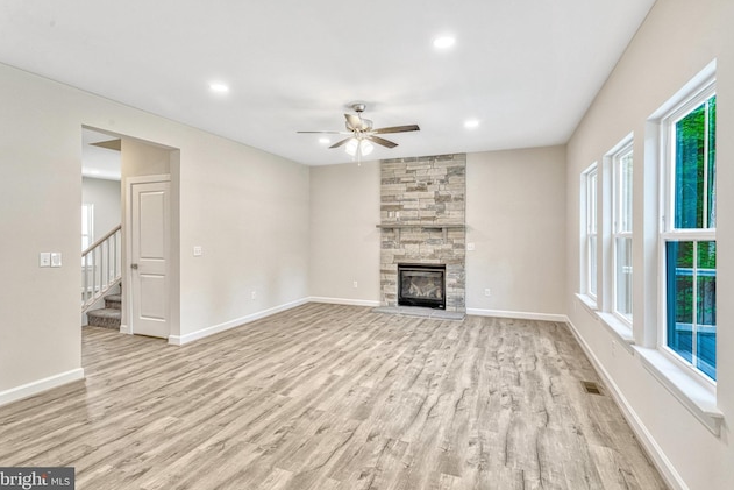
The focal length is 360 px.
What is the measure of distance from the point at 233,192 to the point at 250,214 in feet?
1.61

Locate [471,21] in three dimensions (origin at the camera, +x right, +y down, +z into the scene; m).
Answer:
(0.69, -1.48, 2.36)

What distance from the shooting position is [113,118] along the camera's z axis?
12.2 feet

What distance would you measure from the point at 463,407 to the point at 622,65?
2955 mm

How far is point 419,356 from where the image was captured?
4.05 m

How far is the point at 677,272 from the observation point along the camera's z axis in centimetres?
214

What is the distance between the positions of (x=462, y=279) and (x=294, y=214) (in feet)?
11.0

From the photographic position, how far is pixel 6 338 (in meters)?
2.94

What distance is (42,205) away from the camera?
10.4 feet

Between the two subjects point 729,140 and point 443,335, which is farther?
point 443,335

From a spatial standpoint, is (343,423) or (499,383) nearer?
(343,423)

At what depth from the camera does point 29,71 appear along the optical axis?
10.0 ft

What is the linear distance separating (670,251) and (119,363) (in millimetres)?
4981

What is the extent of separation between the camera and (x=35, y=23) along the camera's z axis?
2.39 m

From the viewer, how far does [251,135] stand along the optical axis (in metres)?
5.05

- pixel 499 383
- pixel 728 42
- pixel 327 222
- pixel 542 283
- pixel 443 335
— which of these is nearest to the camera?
pixel 728 42

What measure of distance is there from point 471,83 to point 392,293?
13.9 ft

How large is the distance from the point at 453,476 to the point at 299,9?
9.64 ft

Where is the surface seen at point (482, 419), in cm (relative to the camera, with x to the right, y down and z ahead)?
(85, 130, 265)

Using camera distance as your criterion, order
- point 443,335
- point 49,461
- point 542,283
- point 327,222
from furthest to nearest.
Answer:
1. point 327,222
2. point 542,283
3. point 443,335
4. point 49,461

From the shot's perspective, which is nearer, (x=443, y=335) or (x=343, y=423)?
(x=343, y=423)

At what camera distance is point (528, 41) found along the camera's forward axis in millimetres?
2616

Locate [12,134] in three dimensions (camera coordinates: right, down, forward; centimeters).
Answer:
(-296, -92, 298)
